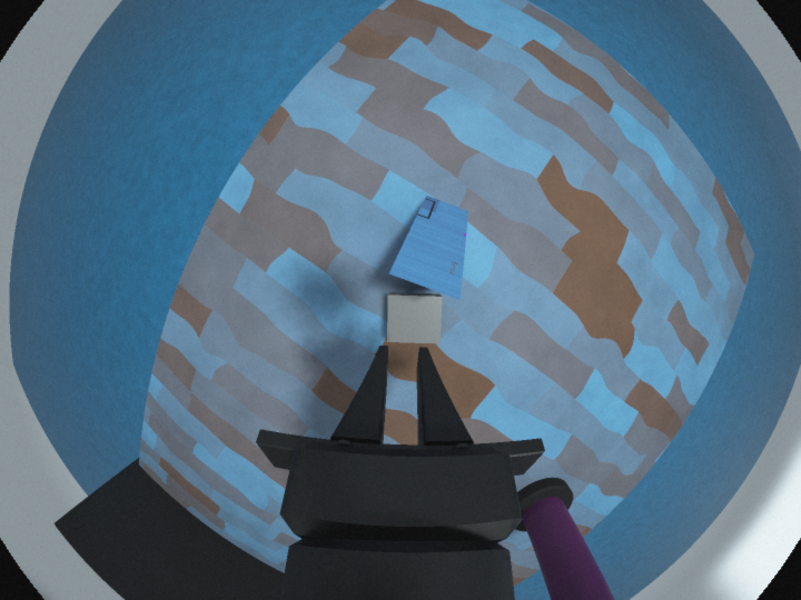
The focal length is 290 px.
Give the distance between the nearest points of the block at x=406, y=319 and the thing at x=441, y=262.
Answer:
Approximately 0.7 centimeters.
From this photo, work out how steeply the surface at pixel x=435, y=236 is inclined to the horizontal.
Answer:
Approximately 56 degrees.
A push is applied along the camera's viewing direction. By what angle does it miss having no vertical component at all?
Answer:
Approximately 83 degrees.
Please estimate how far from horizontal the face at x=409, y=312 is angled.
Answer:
Approximately 0 degrees.
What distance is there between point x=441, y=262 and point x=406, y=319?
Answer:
Approximately 7.9 centimeters.
